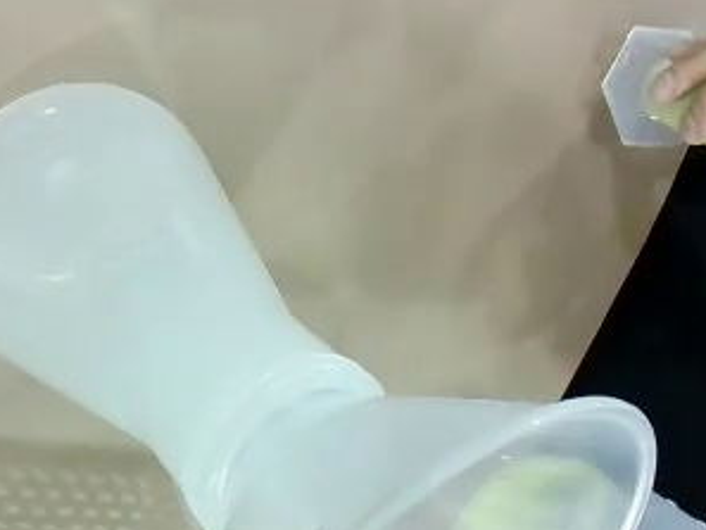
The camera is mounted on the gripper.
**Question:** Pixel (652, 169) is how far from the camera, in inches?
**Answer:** roughly 19.2 in

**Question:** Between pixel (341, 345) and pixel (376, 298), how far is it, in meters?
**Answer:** roughly 0.028 m

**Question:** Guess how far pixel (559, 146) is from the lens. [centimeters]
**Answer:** roughly 43.4 cm

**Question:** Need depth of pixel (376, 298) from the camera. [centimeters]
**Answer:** roughly 40.0 cm

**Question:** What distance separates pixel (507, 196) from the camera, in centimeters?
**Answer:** roughly 42.5 cm

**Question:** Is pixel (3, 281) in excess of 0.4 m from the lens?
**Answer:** no

